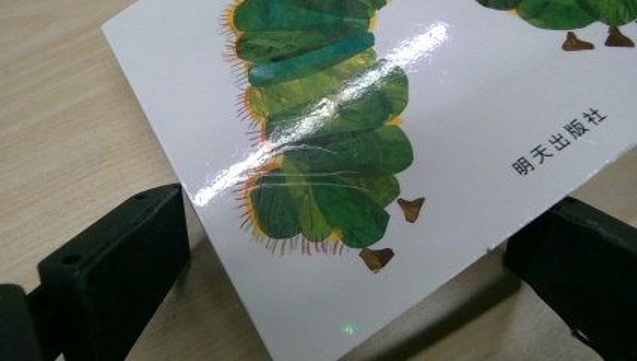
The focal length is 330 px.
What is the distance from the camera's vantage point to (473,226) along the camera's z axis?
73 mm

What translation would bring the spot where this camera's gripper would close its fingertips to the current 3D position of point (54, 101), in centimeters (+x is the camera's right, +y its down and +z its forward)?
(-10.7, -3.7, 0.6)

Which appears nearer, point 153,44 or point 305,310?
point 305,310

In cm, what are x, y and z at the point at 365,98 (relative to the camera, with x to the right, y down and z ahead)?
(1.2, -2.1, 8.4)

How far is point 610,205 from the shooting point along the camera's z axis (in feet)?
0.34

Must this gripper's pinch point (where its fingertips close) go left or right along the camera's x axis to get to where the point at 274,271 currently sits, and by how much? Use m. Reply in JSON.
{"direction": "left", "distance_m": 0.020}

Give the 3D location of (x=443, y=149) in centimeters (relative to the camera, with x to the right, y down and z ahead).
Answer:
(3.0, -0.7, 7.8)

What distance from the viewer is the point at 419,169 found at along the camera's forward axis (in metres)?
0.08

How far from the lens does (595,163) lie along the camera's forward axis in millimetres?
73

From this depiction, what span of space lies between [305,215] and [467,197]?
38mm

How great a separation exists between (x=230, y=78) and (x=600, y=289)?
0.322 feet

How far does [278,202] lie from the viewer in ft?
0.26

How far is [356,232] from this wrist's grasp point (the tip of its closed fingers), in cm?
3.8

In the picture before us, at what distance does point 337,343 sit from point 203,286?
0.147 feet

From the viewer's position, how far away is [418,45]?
0.09 meters

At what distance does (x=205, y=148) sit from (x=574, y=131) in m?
0.09

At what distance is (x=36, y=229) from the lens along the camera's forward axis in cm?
10.1

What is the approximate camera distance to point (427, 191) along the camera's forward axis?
0.08 meters

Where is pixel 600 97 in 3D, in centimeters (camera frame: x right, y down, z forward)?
(6.7, -2.0, 7.7)

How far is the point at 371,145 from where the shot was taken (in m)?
0.08

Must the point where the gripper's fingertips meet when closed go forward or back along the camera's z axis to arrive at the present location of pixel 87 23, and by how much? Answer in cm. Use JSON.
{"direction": "forward", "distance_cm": 2.2}

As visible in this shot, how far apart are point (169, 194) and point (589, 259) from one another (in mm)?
91

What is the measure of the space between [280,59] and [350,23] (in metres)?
0.02

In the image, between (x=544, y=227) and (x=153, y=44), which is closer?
(x=544, y=227)
